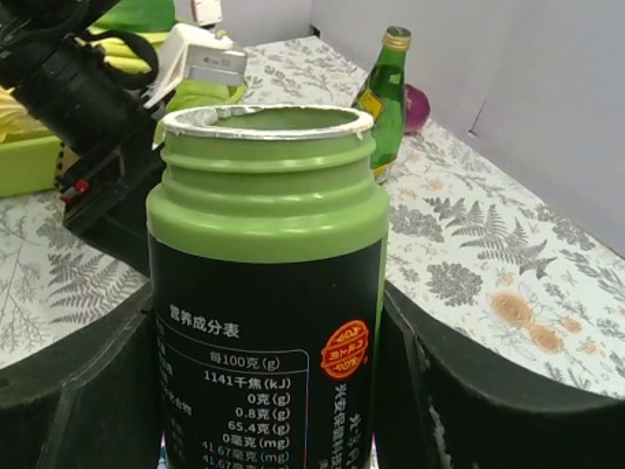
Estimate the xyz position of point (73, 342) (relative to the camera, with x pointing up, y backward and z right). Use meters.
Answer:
(-0.019, -0.094, -0.043)

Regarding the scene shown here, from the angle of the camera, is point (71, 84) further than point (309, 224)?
Yes

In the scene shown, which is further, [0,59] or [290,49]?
[290,49]

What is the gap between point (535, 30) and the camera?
0.652 m

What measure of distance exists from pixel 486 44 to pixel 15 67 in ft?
1.951

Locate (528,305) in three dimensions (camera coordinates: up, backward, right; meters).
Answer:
(-0.070, -0.551, 0.214)

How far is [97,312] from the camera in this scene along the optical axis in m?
0.463

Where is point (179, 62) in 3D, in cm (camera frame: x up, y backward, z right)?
(11.0, -33.4, -8.5)

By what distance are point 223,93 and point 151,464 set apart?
1.807 feet

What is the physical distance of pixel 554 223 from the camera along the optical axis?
65.6 centimetres

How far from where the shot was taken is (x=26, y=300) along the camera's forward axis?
0.459 m

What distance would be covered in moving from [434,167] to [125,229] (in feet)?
1.502

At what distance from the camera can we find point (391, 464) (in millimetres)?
115

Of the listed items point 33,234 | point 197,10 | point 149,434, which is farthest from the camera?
point 33,234

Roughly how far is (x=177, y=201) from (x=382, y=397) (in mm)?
66

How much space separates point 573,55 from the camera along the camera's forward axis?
625 millimetres

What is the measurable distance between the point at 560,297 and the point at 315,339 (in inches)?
21.05

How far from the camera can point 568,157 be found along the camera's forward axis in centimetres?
66.9

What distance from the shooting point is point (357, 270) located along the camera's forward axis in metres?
0.097

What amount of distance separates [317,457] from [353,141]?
0.201ft

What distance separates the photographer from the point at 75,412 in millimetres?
73

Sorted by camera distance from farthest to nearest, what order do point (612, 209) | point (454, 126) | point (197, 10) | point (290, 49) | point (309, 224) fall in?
point (290, 49)
point (454, 126)
point (612, 209)
point (197, 10)
point (309, 224)

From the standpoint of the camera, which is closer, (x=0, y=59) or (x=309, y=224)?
(x=309, y=224)
